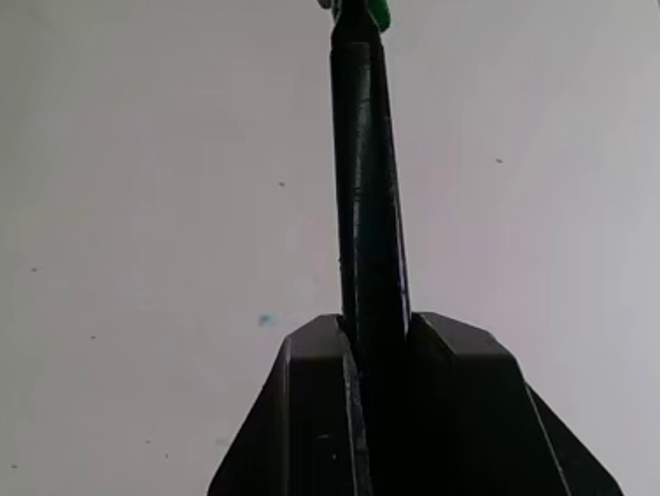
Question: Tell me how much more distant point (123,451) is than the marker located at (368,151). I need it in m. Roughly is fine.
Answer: Point (123,451) is farther by 0.07 metres.

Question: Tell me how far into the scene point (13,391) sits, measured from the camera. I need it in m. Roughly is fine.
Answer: The camera is 0.17 metres from point (13,391).

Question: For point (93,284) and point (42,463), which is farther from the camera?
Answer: Point (93,284), I'd say.

